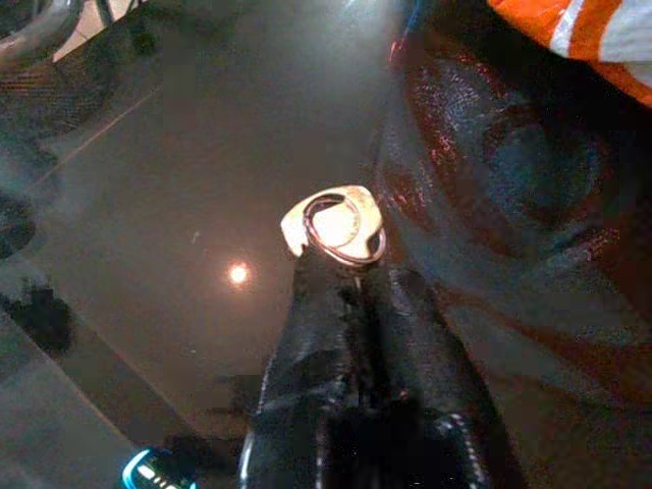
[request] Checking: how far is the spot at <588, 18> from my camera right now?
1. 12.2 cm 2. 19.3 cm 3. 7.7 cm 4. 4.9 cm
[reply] 1.
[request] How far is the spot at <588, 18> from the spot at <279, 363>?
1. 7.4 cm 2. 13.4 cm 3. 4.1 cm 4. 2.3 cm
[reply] 2.
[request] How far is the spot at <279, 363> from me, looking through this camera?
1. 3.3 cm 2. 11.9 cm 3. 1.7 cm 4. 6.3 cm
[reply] 4.
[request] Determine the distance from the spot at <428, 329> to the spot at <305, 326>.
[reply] 2.0 cm
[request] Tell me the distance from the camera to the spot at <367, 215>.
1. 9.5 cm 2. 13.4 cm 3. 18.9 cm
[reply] 1.
